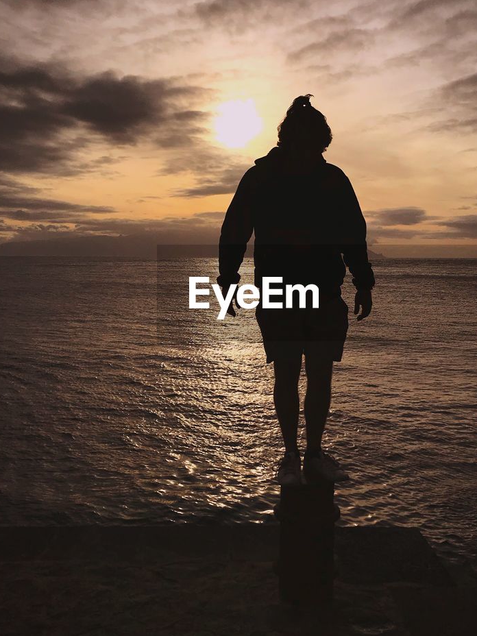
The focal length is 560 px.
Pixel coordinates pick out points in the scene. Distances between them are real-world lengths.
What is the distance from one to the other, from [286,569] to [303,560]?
11 centimetres

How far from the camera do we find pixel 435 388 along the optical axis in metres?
8.24

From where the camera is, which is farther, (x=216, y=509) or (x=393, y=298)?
(x=393, y=298)

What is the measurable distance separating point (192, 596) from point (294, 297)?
1.75 metres

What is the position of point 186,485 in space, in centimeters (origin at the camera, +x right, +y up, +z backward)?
(-43, -139, -474)

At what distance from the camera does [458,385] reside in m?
8.42

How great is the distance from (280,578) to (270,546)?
26.0 inches

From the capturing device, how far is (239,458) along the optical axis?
5.35 meters

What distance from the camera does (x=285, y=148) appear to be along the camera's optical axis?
134 inches

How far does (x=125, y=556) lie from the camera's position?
3.60 meters

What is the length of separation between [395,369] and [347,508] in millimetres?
5675

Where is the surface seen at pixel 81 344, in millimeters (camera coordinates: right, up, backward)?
(-3344, -556, -12132)

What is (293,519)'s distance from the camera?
3060mm

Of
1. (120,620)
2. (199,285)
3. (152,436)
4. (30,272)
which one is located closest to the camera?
(120,620)

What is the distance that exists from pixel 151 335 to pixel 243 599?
10960 mm

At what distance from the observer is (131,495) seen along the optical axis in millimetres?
4567

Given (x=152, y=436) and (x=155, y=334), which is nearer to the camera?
(x=152, y=436)

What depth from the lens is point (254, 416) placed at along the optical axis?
270 inches

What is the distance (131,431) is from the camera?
20.5ft

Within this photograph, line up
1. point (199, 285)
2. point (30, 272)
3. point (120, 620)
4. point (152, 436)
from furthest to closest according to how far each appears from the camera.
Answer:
point (30, 272)
point (199, 285)
point (152, 436)
point (120, 620)

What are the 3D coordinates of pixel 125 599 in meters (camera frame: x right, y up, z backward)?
(-0.61, -1.51, -3.11)

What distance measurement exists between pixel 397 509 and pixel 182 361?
6.50m
